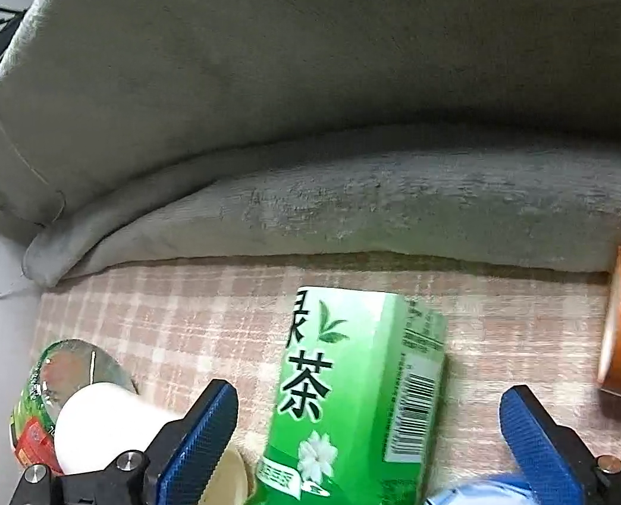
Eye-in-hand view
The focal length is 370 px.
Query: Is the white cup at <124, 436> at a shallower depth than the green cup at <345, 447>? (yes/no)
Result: No
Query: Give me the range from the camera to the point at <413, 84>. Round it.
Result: ~11 cm
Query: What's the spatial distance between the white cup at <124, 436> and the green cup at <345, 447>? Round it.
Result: ~11 cm
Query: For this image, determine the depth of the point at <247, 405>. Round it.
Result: ~17 cm
